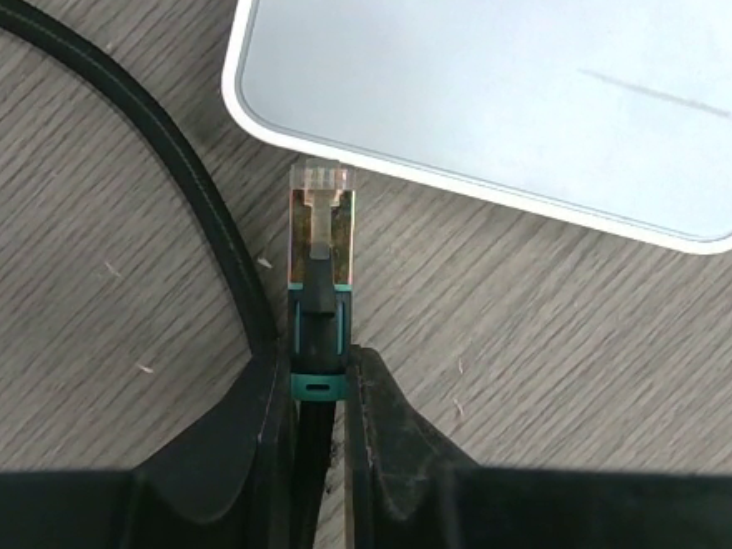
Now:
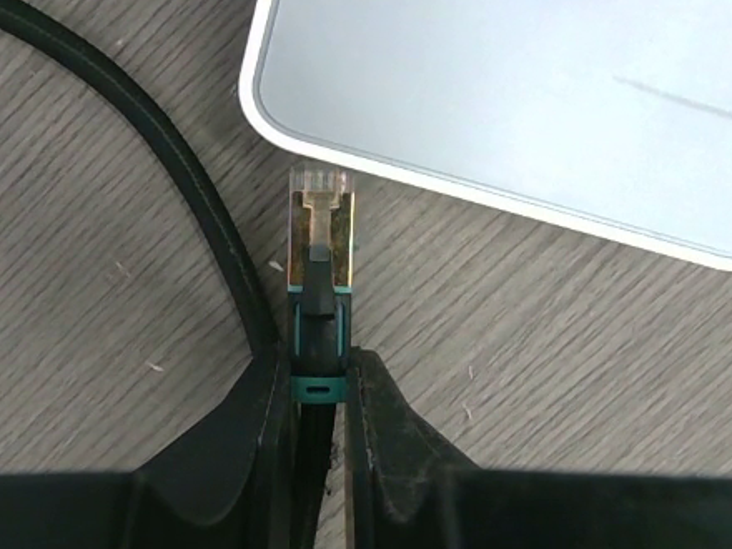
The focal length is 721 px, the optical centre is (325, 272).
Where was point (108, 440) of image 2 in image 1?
[98, 446]
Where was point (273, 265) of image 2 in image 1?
[262, 262]
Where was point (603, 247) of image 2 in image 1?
[583, 236]
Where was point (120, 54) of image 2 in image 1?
[112, 54]
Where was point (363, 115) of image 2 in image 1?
[347, 101]
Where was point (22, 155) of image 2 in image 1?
[13, 157]
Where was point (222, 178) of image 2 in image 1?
[210, 177]
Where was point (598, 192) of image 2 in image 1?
[575, 170]
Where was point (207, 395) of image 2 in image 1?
[197, 396]
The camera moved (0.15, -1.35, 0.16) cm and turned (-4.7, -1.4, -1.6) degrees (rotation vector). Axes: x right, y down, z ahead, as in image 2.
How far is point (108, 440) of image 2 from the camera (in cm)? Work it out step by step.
Match in image 1: (98, 446)
Lens distortion: small
Corrected for the turn = (98, 446) rotated by (4.7, 1.4, 1.6) degrees = (117, 377)
Disparity in y = 377 - 440 = -63 px
Pixels from centre = 377 - 272 = 105 px
Depth = (focal length * move down - pixels from centre * move ahead) / disparity = (721 * (-1.35) - 105 * 0.16) / (-63) = (-973.35 - 16.8) / (-63) = -990.15 / (-63) = 15.7 cm
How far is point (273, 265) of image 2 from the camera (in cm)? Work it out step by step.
Match in image 1: (262, 262)
Lens distortion: small
Corrected for the turn = (262, 262) rotated by (4.7, 1.4, 1.6) degrees = (281, 201)
Disparity in y = 201 - 265 = -64 px
Pixels from centre = 201 - 272 = -71 px
Depth = (focal length * move down - pixels from centre * move ahead) / disparity = (721 * (-1.35) - (-71) * 0.16) / (-64) = (-973.35 - (-11.36)) / (-64) = -961.99 / (-64) = 15.0 cm
